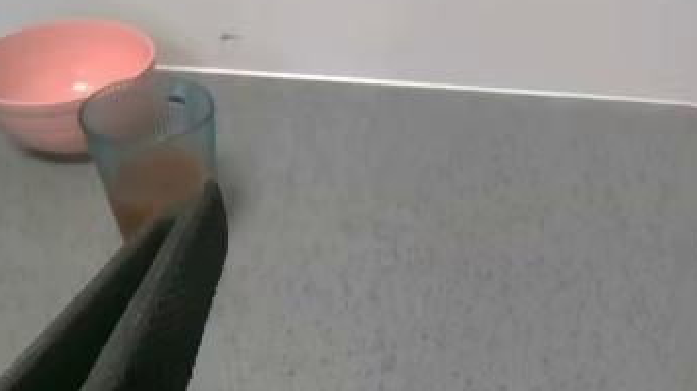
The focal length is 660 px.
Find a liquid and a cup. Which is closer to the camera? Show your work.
Liquid: at (162, 176), depth ≈ 42.1 cm
Cup: at (149, 115), depth ≈ 46.8 cm
Comparison: 42.1 < 46.8
Answer: liquid
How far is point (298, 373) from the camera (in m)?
0.413
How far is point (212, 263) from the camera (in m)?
0.116
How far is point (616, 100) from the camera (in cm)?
70.9
